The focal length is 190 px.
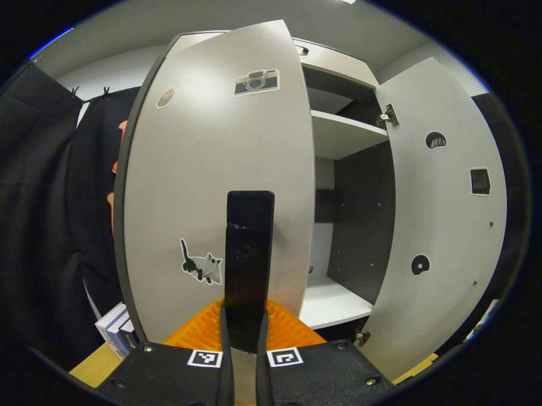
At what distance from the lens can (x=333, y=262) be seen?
25.6cm

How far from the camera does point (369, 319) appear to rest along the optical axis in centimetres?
14.3

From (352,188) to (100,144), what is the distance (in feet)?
1.547

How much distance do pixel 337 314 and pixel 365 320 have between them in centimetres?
4.6

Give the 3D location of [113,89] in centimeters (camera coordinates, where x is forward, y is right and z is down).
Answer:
(26.7, -37.4, -33.9)

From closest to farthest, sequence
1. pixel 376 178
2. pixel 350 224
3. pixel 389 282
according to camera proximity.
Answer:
pixel 389 282
pixel 376 178
pixel 350 224

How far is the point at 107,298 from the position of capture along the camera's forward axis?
0.838 feet

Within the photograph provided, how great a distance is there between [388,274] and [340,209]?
12.9cm

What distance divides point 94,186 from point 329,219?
44.4 cm

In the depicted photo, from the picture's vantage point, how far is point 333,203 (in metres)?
0.270

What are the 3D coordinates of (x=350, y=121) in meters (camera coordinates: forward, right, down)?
(0.138, 0.070, -0.078)

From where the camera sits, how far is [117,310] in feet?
0.449

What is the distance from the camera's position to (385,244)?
0.160m

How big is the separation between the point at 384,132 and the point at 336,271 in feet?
0.687

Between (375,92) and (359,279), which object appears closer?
(375,92)

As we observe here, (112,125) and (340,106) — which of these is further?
(112,125)

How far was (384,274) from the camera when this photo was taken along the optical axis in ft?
0.496

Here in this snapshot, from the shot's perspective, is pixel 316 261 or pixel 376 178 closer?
pixel 376 178

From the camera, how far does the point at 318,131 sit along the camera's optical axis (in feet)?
0.523

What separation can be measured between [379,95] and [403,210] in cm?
13.6

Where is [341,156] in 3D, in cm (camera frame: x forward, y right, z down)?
(23.8, 9.6, -7.1)

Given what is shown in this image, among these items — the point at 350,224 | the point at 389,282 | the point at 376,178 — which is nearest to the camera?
the point at 389,282

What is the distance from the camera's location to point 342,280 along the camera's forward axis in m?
0.226
